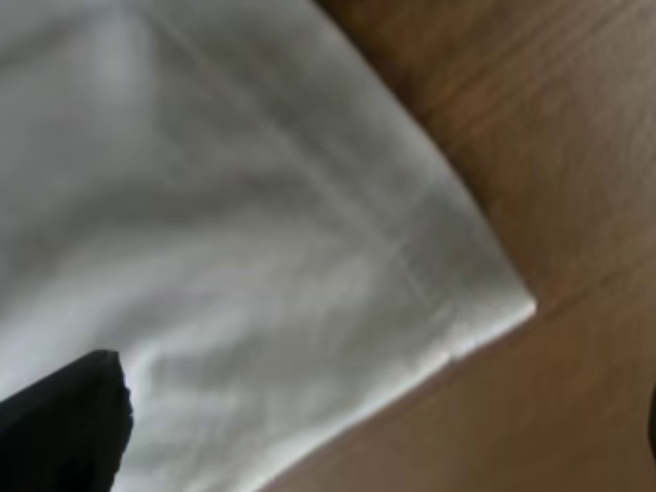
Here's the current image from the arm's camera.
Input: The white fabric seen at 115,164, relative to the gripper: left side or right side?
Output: left
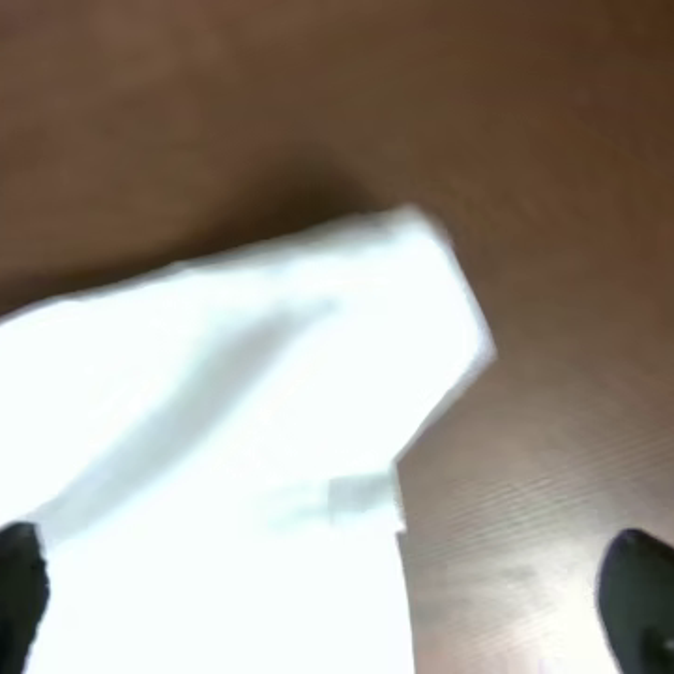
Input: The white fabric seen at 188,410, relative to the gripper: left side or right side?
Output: left
